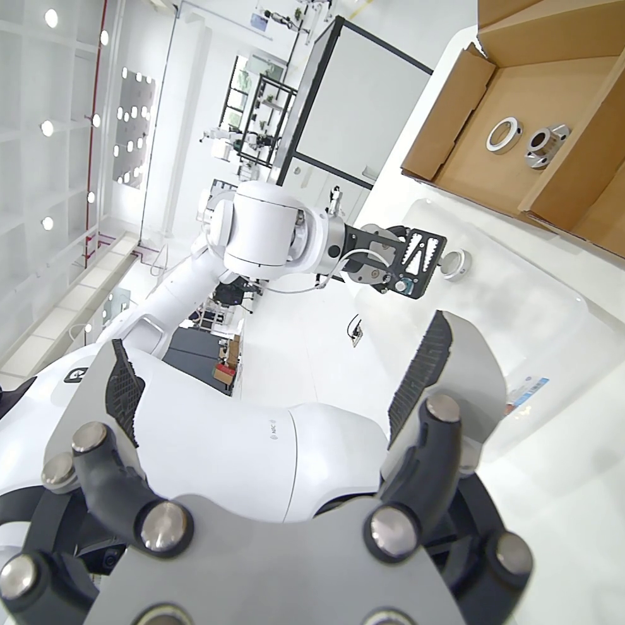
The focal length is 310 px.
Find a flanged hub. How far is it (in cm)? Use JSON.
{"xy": [547, 146], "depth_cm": 33.6}
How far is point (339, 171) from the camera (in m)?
1.040
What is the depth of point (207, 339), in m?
5.236
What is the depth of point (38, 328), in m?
5.882
